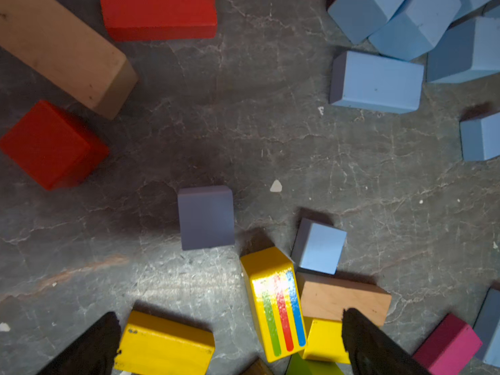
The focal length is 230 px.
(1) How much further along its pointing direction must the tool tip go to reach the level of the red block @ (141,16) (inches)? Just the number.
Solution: 3.3
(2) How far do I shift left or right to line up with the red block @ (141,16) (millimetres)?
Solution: left by 48
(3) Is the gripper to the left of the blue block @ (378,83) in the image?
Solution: yes
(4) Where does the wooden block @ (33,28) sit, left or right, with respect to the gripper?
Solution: left
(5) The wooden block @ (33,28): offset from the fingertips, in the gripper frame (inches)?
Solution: left by 3.4, up by 4.1, forward by 2.3
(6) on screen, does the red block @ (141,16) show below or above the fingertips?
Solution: above
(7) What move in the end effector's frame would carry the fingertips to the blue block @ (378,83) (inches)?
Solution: right by 3.8, up by 3.2, forward by 4.0
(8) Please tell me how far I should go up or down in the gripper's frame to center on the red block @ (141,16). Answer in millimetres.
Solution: up by 112
